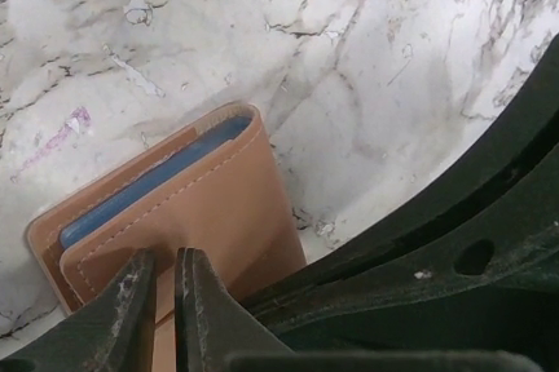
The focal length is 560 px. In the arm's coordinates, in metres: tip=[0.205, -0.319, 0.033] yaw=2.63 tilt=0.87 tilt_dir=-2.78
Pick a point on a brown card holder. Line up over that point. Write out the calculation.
Brown card holder: pixel (214, 203)
Going straight down, the gripper lands at: (127, 239)
Error right in the image ≈ 0.018 m
Error up in the image ≈ 0.013 m
Image right, in the arm's axes = (cos(yaw), sin(yaw)) = (cos(2.63), sin(2.63)) = (-0.872, 0.490)
Image up, in the arm's axes = (-sin(yaw), cos(yaw)) = (-0.490, -0.872)
Move = error right * image right + error up * image up = 0.018 * (-0.872, 0.490) + 0.013 * (-0.490, -0.872) = (-0.022, -0.003) m
New position = tip + move = (0.205, -0.319) + (-0.022, -0.003) = (0.183, -0.322) m
Length of the move = sqrt((-0.022)^2 + (-0.003)^2) = 0.022 m
Already lined up (within 0.02 m)? 0.022 >= 0.02, so no
